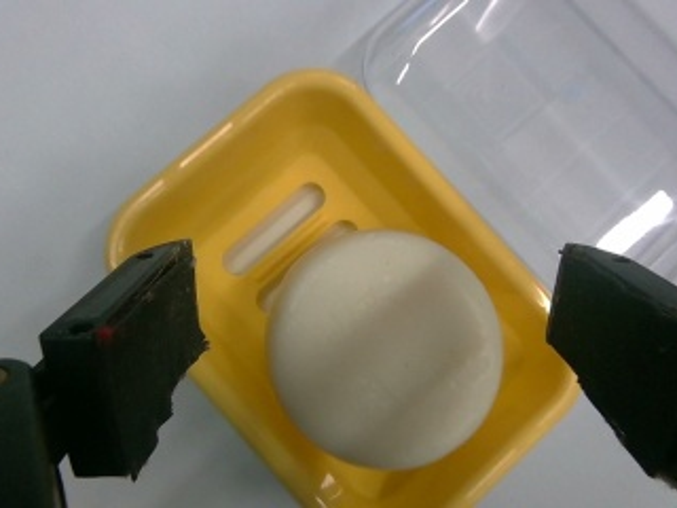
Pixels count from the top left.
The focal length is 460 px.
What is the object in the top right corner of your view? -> A clear plastic container or lid
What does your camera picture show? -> It shows a round, whitish, soap-like object in a yellow slotted dish between my black gripper fingers, with a clear plastic item next to it.
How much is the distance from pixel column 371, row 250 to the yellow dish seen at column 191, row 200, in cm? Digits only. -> 6
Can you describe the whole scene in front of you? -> A yellow dish with slots in its base sits on a pale surface, holding a round, off-white object that looks like a bar of soap. A clear plastic container or lid lies beside it at the upper right. My two dark gripper fingers are on either side of the dish.
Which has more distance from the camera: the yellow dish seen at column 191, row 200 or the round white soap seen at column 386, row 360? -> yellow dish
